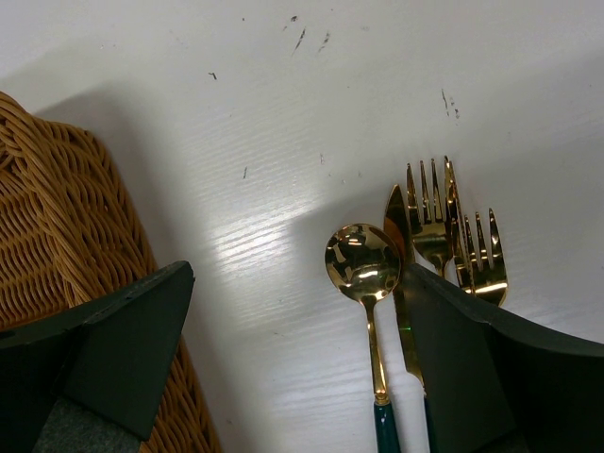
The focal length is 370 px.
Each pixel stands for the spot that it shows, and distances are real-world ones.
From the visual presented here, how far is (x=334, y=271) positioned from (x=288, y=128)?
83mm

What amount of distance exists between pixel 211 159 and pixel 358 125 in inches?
3.49

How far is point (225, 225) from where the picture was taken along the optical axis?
224 millimetres

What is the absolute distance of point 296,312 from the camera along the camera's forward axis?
21.9 cm

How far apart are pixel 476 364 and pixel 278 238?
14.7 cm

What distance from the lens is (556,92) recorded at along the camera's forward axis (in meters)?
0.176

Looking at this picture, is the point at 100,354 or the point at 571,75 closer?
the point at 100,354

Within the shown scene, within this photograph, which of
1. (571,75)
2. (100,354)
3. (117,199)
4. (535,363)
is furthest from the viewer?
(117,199)

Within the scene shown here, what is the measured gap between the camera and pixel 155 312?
115 millimetres

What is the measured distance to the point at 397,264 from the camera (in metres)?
0.193

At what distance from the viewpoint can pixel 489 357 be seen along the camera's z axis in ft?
0.253

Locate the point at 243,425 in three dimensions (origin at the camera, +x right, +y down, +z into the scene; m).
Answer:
(-0.043, 0.129, 0.236)

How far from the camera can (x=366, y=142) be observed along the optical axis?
199 millimetres

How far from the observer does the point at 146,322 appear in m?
0.110

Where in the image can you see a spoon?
(362,267)

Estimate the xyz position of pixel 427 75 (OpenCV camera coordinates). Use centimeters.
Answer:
(6.0, -7.6, 18.8)

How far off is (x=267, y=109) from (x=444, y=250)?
0.124 m

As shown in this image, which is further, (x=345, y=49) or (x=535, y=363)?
(x=345, y=49)
